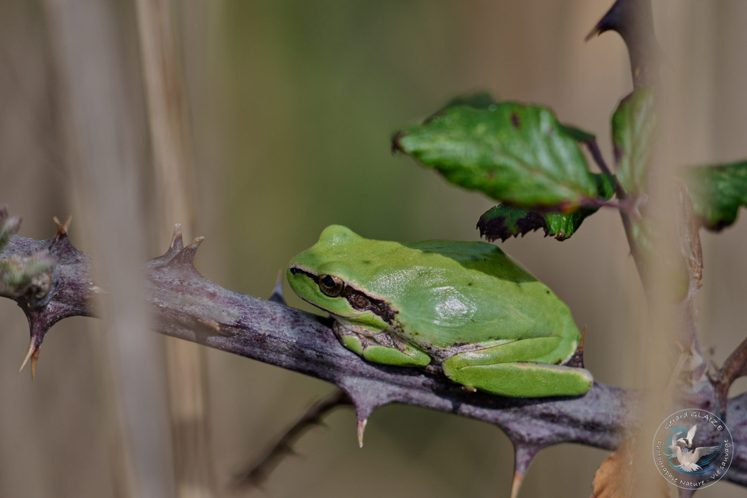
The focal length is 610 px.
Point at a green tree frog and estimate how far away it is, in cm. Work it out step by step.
Position in the image: (444, 312)
Endpoints: (291, 261), (589, 372)
Span in pixels = sqrt((589 - 291)^2 + (372 - 261)^2) = 318 px
True span ≈ 4.2 cm
Distance = focal length * true span / span in pixels = 610 * 4.2 / 318 = 8.1 cm
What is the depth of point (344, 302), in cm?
8.3
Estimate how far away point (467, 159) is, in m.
0.053
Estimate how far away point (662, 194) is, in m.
0.052
